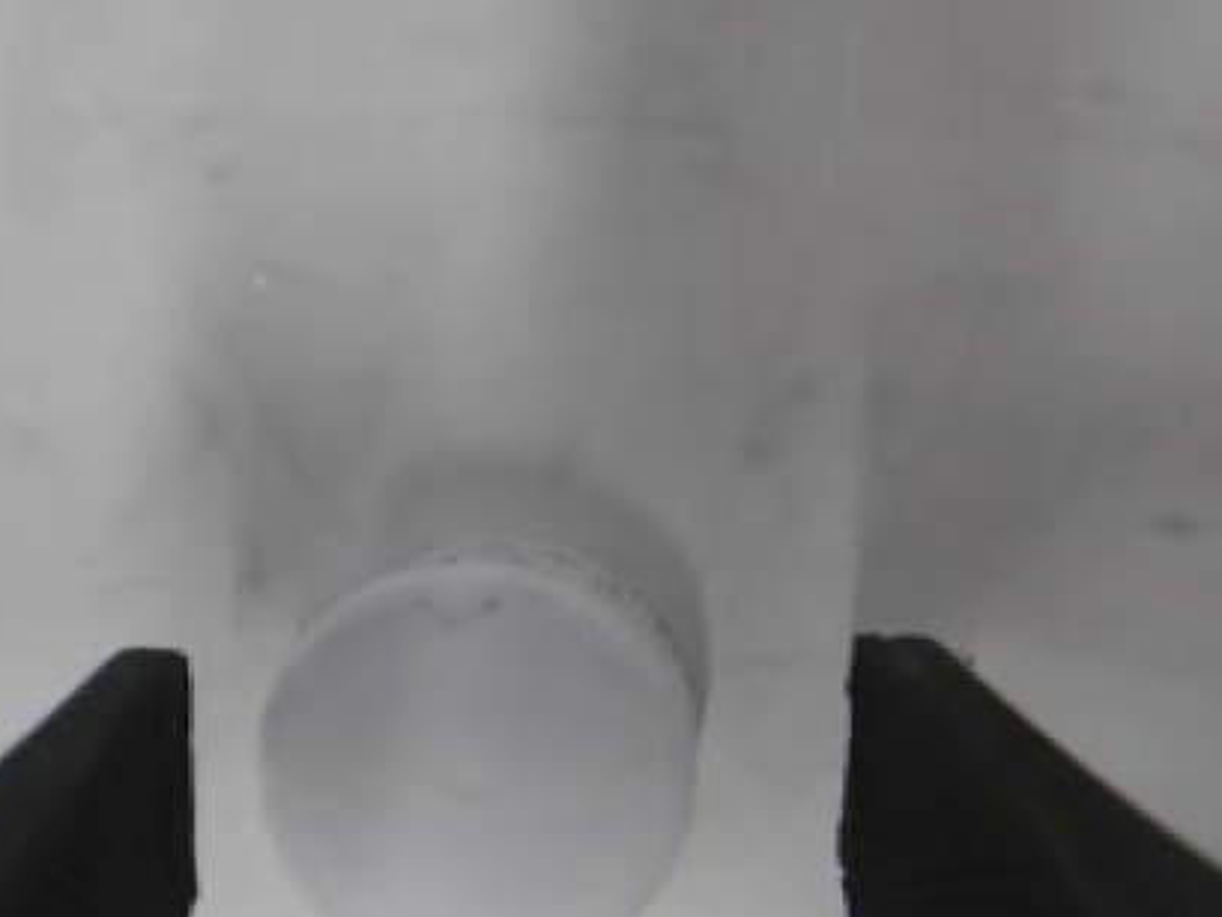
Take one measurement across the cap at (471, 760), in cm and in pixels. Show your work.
Actual size ≈ 4.1 cm
Edges: (261, 760), (694, 760)
Apparent size = 694 − 261 = 433 px
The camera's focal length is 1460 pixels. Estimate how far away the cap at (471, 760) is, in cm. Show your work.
Distance = focal length × actual size / apparent size = 1460 × 4.1 / 433 = 13.8 cm
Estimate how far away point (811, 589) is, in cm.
13.3
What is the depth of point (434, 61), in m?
0.129
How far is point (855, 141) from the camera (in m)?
0.127
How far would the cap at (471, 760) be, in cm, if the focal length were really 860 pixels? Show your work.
Distance = focal length × actual size / apparent size = 860 × 4.1 / 433 = 8.1 cm
